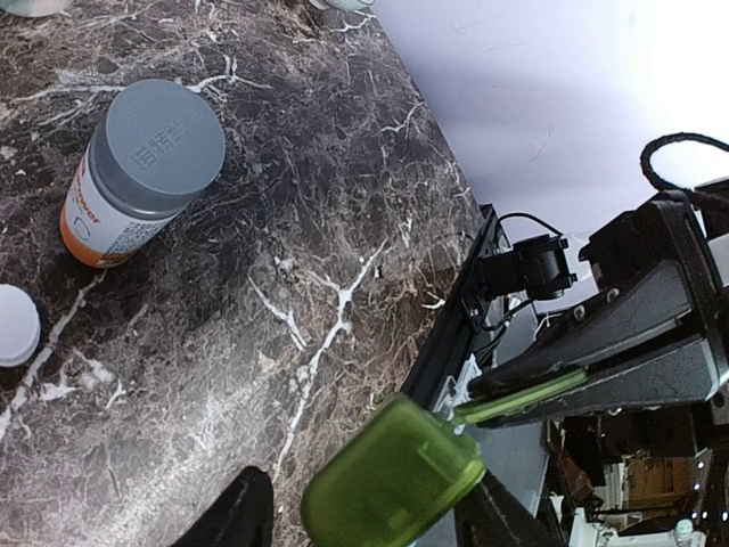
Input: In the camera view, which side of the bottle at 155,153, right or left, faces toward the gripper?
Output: right
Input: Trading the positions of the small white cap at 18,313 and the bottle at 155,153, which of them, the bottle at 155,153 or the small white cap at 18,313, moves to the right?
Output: the small white cap
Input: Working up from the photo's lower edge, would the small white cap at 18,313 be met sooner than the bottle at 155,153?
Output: yes
